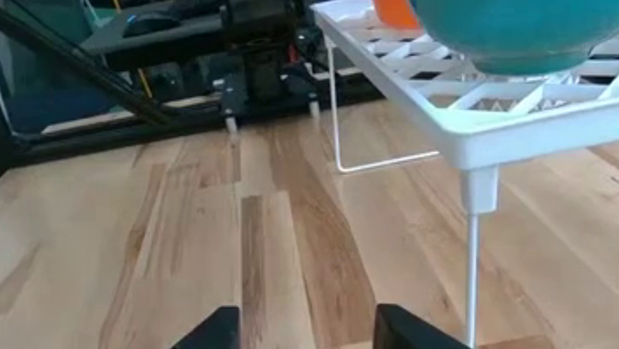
[INFO] the point at (323, 342) range from camera: 0.335 metres
[INFO] the point at (74, 325) depth value: 0.383 metres
[INFO] distance from camera to the point at (574, 46): 0.229 metres
[INFO] estimated 3D distance, the point at (323, 301) to the point at (297, 14): 0.470 metres
[INFO] 3D distance between the point at (593, 292) and the point at (323, 342): 0.163 metres
